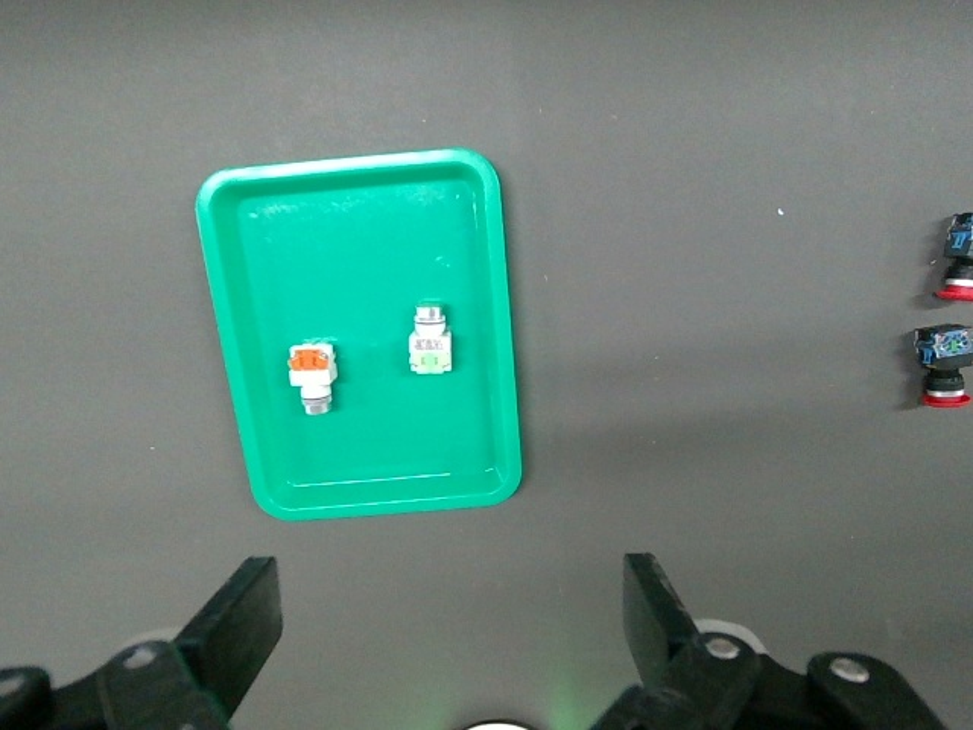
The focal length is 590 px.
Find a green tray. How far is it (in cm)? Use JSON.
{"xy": [326, 251], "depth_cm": 54.1}
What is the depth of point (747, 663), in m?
0.10
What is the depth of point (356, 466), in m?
0.59
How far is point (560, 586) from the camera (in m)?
0.63
